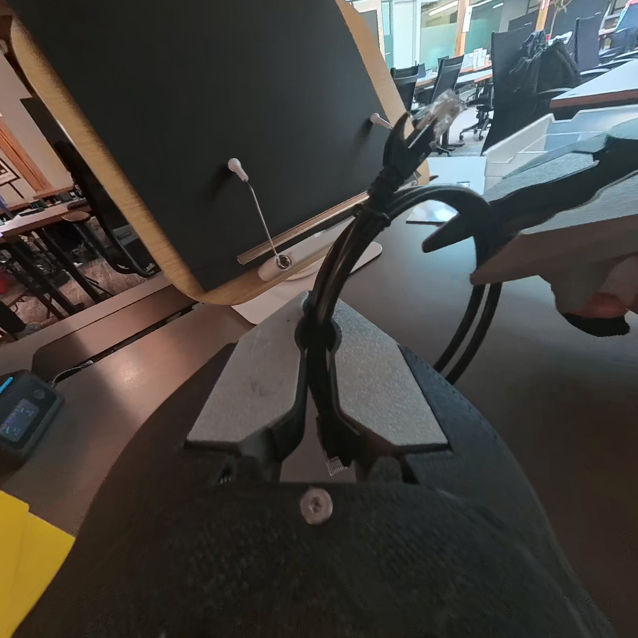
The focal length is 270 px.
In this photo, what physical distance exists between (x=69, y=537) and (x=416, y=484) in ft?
0.726

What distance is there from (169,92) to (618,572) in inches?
15.28

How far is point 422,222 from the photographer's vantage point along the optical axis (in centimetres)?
43.9

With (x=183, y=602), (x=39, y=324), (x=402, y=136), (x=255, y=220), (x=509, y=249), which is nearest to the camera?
(x=183, y=602)

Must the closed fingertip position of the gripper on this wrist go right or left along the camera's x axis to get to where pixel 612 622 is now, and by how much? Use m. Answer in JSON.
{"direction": "right", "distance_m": 0.122}

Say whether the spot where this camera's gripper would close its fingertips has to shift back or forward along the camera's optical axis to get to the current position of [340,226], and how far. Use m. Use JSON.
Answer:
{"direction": "forward", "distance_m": 0.094}

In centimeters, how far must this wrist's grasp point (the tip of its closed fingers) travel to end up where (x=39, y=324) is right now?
286.5

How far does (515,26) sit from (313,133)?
6.458m

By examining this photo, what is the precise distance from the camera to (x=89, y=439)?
9.22 inches

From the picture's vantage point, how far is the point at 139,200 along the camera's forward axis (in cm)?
19.0

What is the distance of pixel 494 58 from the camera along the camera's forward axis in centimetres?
151.0

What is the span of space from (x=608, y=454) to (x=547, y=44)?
95.31 inches

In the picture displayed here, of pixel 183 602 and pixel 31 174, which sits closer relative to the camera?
pixel 183 602

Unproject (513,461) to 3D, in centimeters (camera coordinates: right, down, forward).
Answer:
(4.4, 3.2, 6.1)

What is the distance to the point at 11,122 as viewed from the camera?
3076 millimetres

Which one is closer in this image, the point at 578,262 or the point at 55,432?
the point at 578,262

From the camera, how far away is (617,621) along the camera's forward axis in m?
0.111

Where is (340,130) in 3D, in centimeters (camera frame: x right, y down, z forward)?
(2.2, -19.5, 27.8)

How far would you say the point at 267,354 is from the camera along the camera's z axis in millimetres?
91

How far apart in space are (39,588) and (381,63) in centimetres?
51.6

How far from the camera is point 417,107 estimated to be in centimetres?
327.6

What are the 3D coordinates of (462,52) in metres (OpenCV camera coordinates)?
(2.642, -4.931, 4.943)

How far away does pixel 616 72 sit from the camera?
1397 millimetres

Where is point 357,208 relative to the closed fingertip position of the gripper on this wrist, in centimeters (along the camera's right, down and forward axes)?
(1.6, -3.2, -4.1)

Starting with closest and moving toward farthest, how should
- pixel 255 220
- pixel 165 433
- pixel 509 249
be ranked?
pixel 165 433
pixel 509 249
pixel 255 220

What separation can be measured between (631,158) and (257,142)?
245mm
